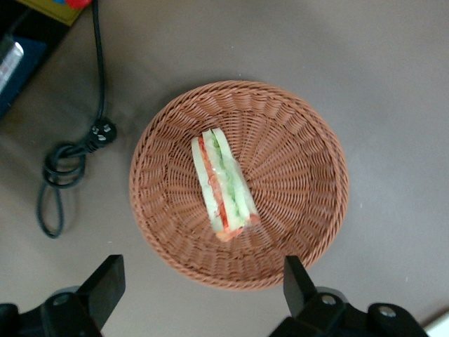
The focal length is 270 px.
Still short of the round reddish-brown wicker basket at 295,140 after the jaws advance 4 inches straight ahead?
yes
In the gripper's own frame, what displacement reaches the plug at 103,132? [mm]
You'd move 163 millimetres left, 71 millimetres up and 242 millimetres forward.
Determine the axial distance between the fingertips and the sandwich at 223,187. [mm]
About 162 millimetres.
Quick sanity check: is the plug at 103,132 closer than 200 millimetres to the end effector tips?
no
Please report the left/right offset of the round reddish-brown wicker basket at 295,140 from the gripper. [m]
0.112 metres right, approximately.
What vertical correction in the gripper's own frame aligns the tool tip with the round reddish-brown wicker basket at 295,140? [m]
Move 0.060 metres up.
